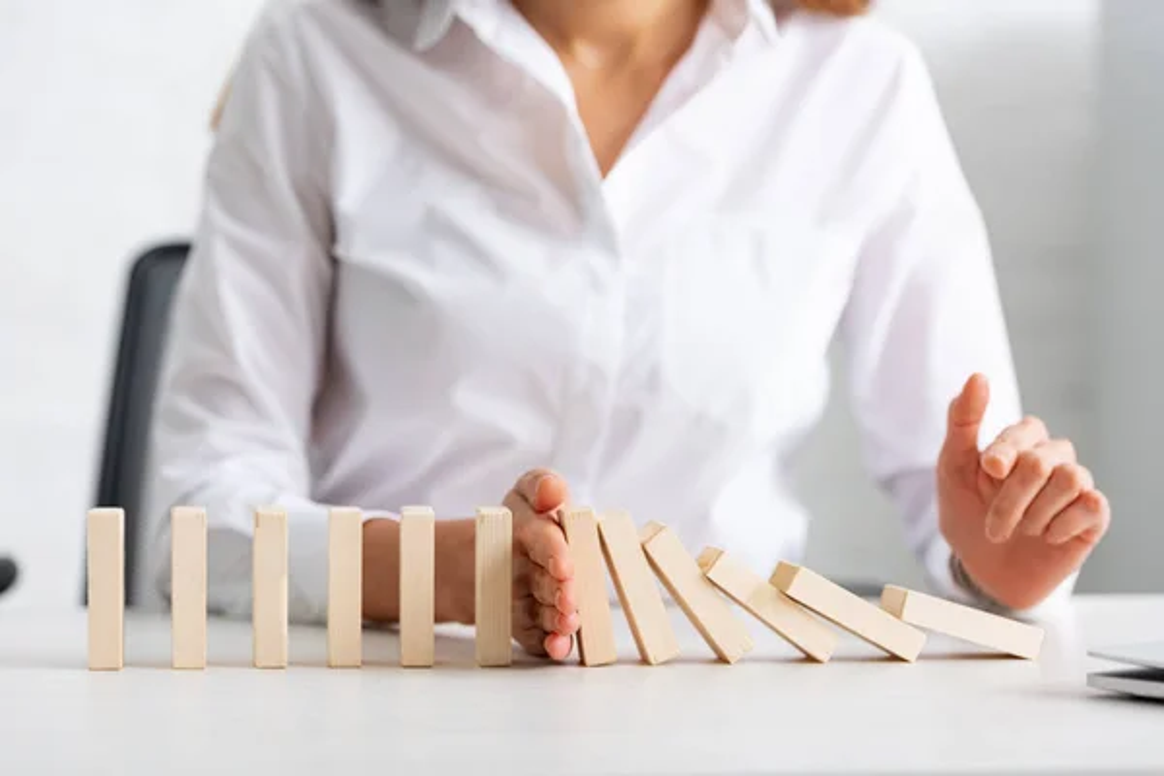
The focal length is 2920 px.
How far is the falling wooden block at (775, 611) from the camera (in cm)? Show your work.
Edges: (701, 553), (833, 653)
Physical span ≈ 7.8 cm
Apparent span = sqrt((833 - 701)^2 + (653 - 553)^2) = 166 px
Depth = focal length * physical span / apparent span = 2920 * 7.8 / 166 = 137.2 cm
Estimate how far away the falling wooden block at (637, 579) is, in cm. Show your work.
Edges: (610, 512), (664, 663)
Physical span ≈ 7.4 cm
Apparent span = sqrt((664 - 610)^2 + (663 - 512)^2) = 160 px
Depth = focal length * physical span / apparent span = 2920 * 7.4 / 160 = 135.1 cm
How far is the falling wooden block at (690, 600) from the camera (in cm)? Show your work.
Edges: (644, 527), (743, 657)
Physical span ≈ 7.6 cm
Apparent span = sqrt((743 - 644)^2 + (657 - 527)^2) = 163 px
Depth = focal length * physical span / apparent span = 2920 * 7.6 / 163 = 136.1 cm
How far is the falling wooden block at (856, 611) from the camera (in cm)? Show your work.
Edges: (774, 569), (921, 651)
Physical span ≈ 7.9 cm
Apparent span = sqrt((921 - 774)^2 + (651 - 569)^2) = 168 px
Depth = focal length * physical span / apparent span = 2920 * 7.9 / 168 = 137.3 cm
